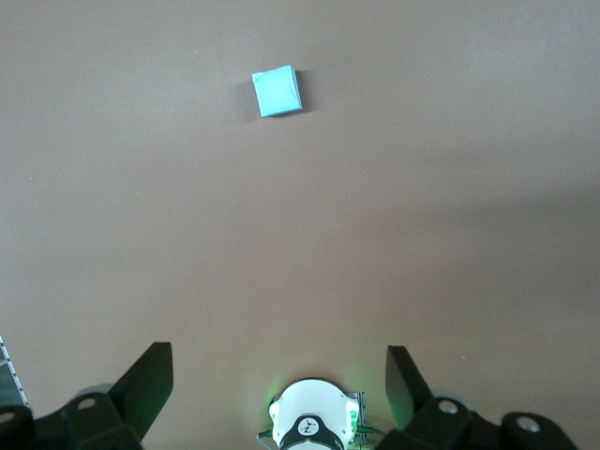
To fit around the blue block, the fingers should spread 6.1 cm.
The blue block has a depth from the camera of 53.4 cm.
